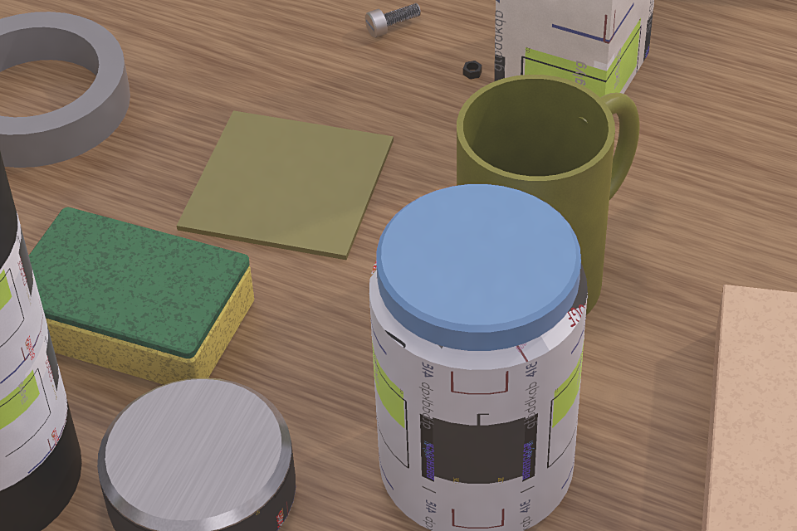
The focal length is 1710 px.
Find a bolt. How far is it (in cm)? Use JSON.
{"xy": [388, 19], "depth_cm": 98.6}
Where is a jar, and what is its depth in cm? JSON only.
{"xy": [477, 358], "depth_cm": 66.1}
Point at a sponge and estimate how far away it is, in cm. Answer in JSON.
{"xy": [139, 296], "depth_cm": 81.4}
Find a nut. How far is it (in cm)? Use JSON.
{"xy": [472, 66], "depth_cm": 96.8}
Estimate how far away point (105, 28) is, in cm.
96.6
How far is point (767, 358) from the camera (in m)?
0.776
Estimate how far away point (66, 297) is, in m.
0.815
